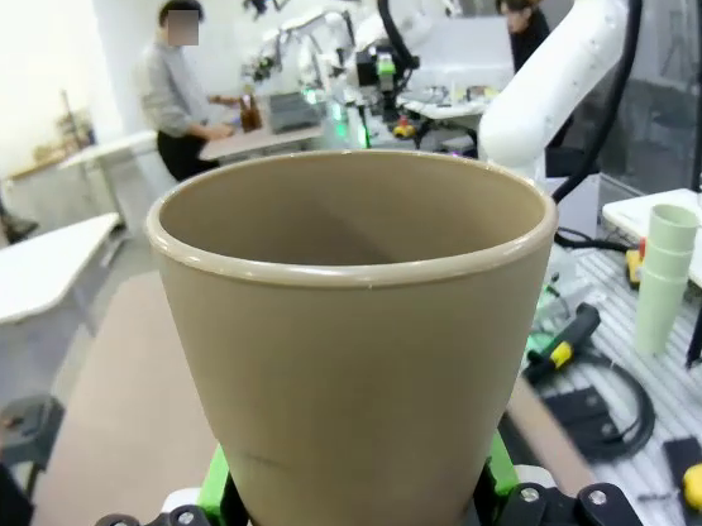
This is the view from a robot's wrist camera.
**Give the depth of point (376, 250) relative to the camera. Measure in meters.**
0.131

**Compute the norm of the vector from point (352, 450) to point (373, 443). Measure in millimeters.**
4

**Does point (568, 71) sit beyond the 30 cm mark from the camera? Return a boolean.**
true

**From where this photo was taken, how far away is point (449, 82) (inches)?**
85.4

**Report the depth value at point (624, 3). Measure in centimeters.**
55.0

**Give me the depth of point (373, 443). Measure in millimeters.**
71

